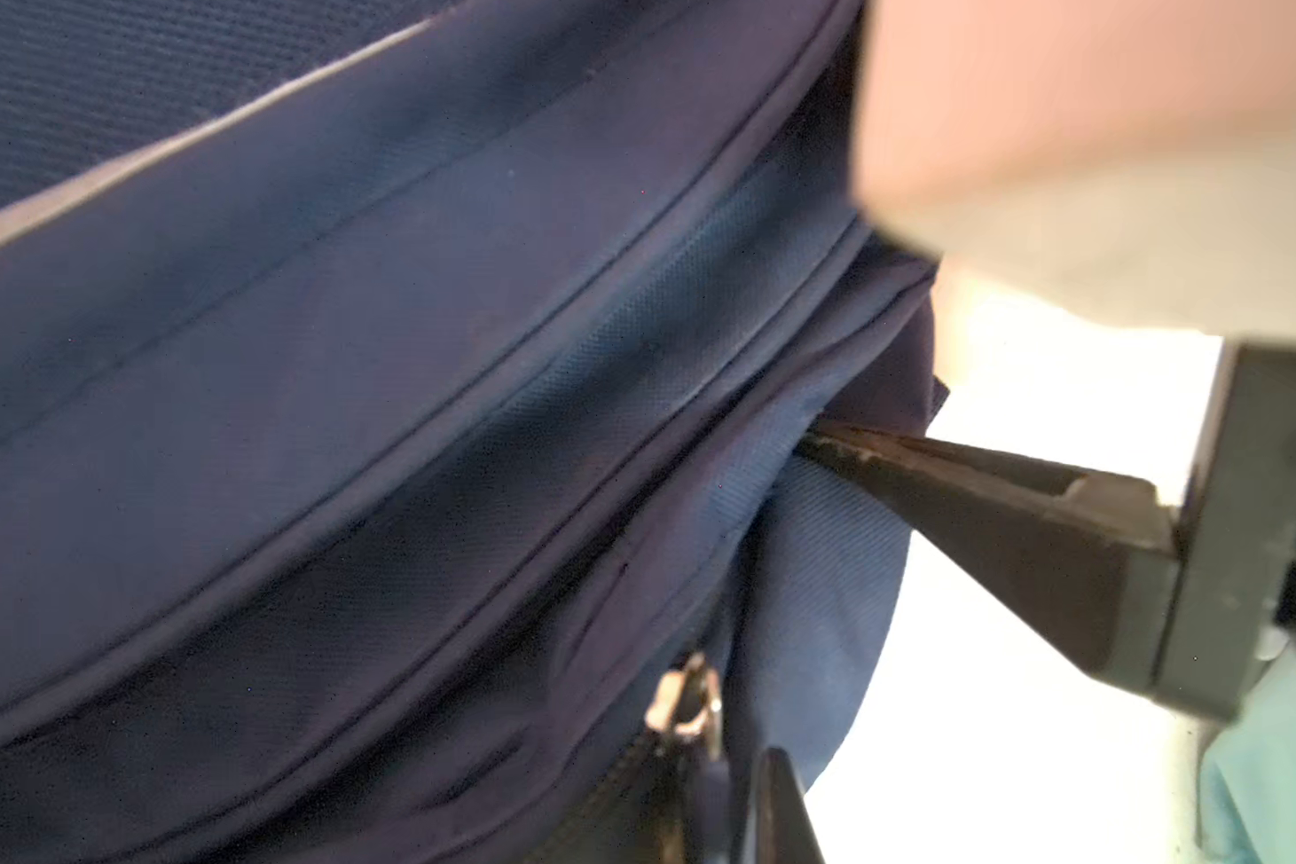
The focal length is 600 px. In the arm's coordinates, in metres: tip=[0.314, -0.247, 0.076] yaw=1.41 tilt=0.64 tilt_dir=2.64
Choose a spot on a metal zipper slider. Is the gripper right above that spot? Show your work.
Metal zipper slider: at (702, 768)
Going straight down, the gripper lands at: (696, 799)
Error right in the picture: about 0.000 m
Error up in the picture: about 0.005 m
Picture right, in the arm's axes = (cos(yaw), sin(yaw)) = (cos(1.41), sin(1.41)) = (0.160, 0.987)
Picture up, in the arm's axes = (-sin(yaw), cos(yaw)) = (-0.987, 0.160)
Move = error right * picture right + error up * picture up = 0.000 * (0.160, 0.987) + 0.005 * (-0.987, 0.160) = (-0.005, 0.001) m
Target = tip + move = (0.314, -0.247) + (-0.005, 0.001) = (0.309, -0.246) m
Distance to move = sqrt((-0.005)^2 + 0.001^2) = 0.005 m
Lined up (within 0.02 m)? 0.005 < 0.02, so yes
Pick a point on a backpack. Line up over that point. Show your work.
Backpack: at (371, 280)
Going straight down, the gripper lands at: (696, 799)
Error right in the picture: about -0.049 m
Error up in the picture: about 0.072 m
Picture right, in the arm's axes = (cos(yaw), sin(yaw)) = (cos(1.41), sin(1.41)) = (0.160, 0.987)
Picture up, in the arm's axes = (-sin(yaw), cos(yaw)) = (-0.987, 0.160)
Move = error right * picture right + error up * picture up = -0.049 * (0.160, 0.987) + 0.072 * (-0.987, 0.160) = (-0.079, -0.037) m
Target = tip + move = (0.314, -0.247) + (-0.079, -0.037) = (0.235, -0.284) m
Distance to move = sqrt((-0.079)^2 + (-0.037)^2) = 0.087 m
Already lined up (within 0.02 m)? 0.087 >= 0.02, so no
